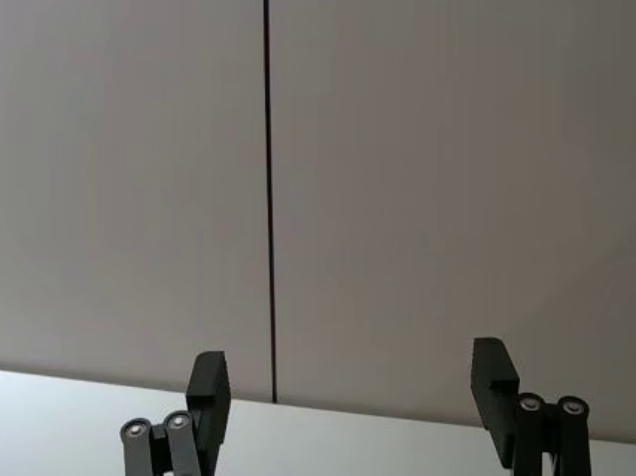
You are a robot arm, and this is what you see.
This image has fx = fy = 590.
> is the camera less than 800 mm away from the back wall at (455, 81)
True or false?
True
> is the camera less than 800 mm away from pixel (539, 188)
True or false?
True
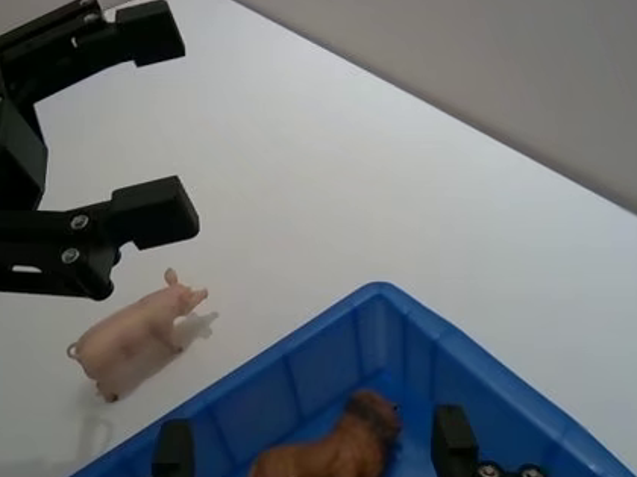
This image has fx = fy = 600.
> is the camera less than 190 mm away from the pink doll at (138, 342)
True or false?
False
> is the camera less than 1600 mm away from pixel (372, 64)
True or false?
True
